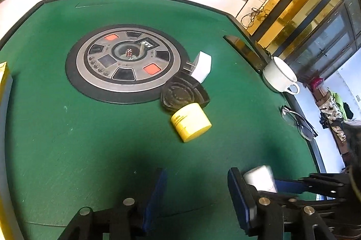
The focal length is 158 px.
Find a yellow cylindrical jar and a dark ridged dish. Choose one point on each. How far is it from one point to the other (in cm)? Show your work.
Yellow cylindrical jar: pixel (191, 122), depth ≈ 18.0 cm
Dark ridged dish: pixel (180, 93), depth ≈ 19.7 cm
Gap in the image plane ≈ 4.2 cm
Depth gap = 19.7 - 18.0 = 1.7 cm
Straight-line distance = sqrt(gap in the image plane^2 + depth gap^2) = sqrt(4.2^2 + 1.7^2) = 4.5 cm
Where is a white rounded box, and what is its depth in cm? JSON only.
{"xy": [203, 66], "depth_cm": 22.7}
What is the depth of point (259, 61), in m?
0.40
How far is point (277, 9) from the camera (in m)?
1.00
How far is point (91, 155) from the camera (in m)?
0.14
